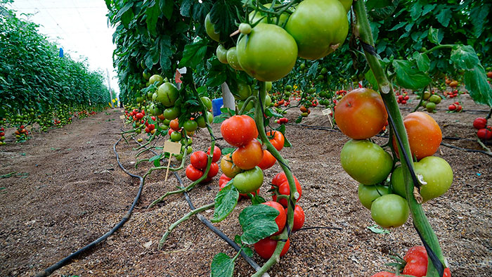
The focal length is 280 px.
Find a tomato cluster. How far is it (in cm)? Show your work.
Pixel: (379, 163)
Opposite edges: (348, 93), (423, 201)
Apparent size = sqrt((423 - 348)^2 + (201 - 93)^2) = 131 px
Real size: about 18.6 cm
Depth = focal length * real size / apparent size = 280 * 18.6 / 131 = 39.8 cm
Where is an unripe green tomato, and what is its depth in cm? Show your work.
Pixel: (370, 193)
Opposite edges: (358, 198), (389, 188)
Apparent size = sqrt((389 - 358)^2 + (198 - 188)^2) = 33 px
Real size: about 4.9 cm
Depth = focal length * real size / apparent size = 280 * 4.9 / 33 = 41.6 cm
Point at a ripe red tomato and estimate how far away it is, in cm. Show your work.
Pixel: (360, 114)
Opposite edges: (339, 127), (382, 100)
Apparent size = sqrt((382 - 339)^2 + (127 - 100)^2) = 51 px
Real size: about 7.3 cm
Depth = focal length * real size / apparent size = 280 * 7.3 / 51 = 40.1 cm
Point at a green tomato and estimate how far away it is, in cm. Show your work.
Pixel: (429, 176)
Opposite edges: (391, 183), (452, 174)
Apparent size = sqrt((452 - 391)^2 + (183 - 174)^2) = 62 px
Real size: about 8.2 cm
Depth = focal length * real size / apparent size = 280 * 8.2 / 62 = 37.0 cm
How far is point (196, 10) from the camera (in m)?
0.622
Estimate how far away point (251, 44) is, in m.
0.348
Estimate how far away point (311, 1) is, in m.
0.353
